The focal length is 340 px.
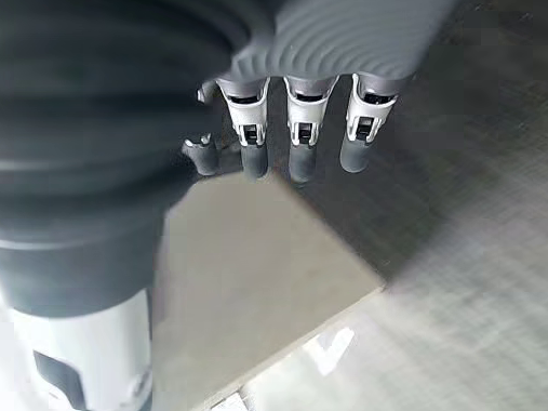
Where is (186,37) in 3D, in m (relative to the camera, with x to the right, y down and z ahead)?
(-0.012, -0.023, 0.047)

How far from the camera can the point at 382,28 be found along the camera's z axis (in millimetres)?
71

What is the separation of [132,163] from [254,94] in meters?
0.083

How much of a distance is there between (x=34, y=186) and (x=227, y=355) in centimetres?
68.9

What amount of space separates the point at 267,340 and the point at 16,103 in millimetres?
728

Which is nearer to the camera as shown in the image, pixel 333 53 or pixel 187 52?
pixel 187 52

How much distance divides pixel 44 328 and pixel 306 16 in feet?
0.226

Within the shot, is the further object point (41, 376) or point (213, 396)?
point (213, 396)

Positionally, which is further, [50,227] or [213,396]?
[213,396]

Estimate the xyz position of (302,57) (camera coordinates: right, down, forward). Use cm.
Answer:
(0.6, -3.2, 7.5)

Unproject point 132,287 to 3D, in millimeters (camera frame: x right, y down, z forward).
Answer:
(-24, 14, 57)

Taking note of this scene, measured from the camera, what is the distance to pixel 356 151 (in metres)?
0.194

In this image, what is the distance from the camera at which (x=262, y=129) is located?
15.1cm

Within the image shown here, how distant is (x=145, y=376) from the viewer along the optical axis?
69 millimetres

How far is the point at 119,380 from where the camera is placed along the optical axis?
0.209ft

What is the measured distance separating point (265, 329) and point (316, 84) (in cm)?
67.9

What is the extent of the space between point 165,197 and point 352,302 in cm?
83.3

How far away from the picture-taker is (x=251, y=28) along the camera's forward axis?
2.24 inches

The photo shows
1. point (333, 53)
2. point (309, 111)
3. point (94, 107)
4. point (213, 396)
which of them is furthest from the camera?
point (213, 396)

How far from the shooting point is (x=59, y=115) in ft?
0.136

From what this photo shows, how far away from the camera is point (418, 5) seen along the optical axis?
0.066 metres

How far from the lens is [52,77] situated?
0.131 ft

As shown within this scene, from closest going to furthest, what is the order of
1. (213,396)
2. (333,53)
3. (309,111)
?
(333,53) < (309,111) < (213,396)
